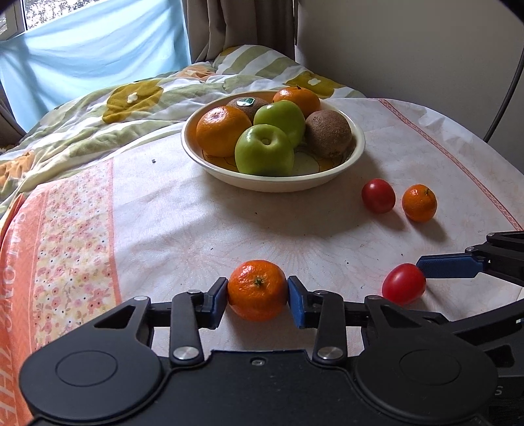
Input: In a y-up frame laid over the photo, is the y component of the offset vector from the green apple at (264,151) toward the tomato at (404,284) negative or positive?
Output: Negative.
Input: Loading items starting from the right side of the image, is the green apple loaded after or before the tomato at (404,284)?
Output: After.
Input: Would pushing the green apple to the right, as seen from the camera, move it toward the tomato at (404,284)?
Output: Yes.
